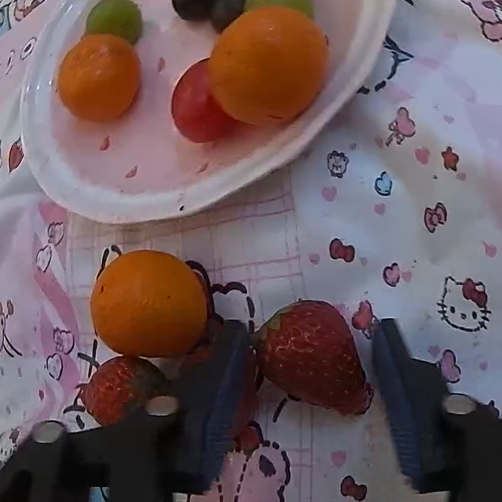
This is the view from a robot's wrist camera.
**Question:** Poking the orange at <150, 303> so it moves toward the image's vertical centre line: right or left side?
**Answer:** Left

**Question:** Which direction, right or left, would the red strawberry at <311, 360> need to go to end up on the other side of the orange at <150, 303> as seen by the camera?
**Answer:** Left

